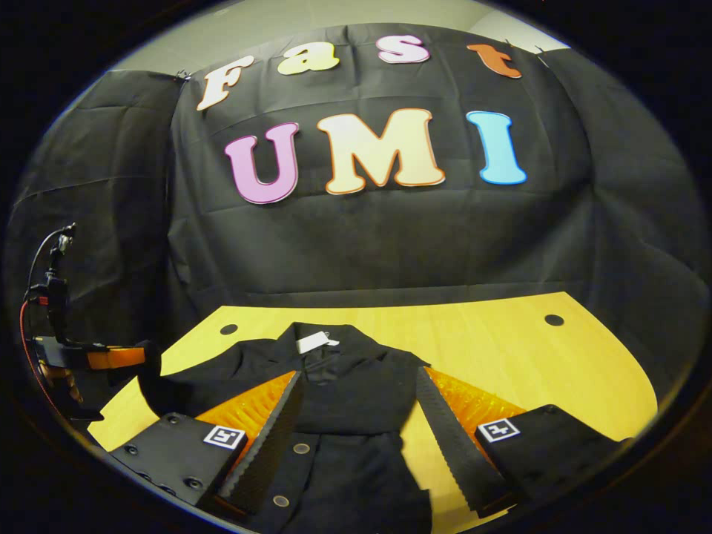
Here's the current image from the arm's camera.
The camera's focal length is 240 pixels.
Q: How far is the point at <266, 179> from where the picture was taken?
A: 761 millimeters
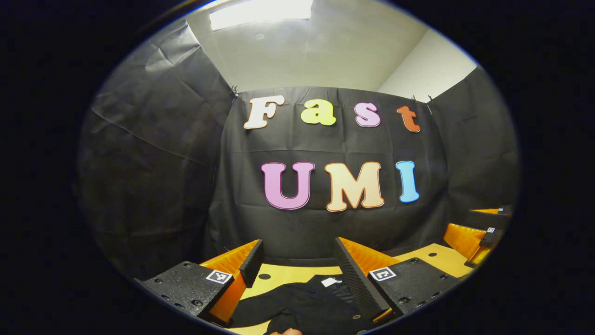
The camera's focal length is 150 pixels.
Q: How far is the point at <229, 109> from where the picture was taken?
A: 1037 millimeters
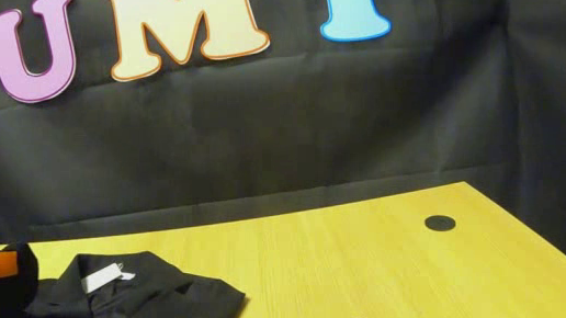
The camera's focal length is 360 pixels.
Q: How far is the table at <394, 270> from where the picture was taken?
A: 436 millimeters
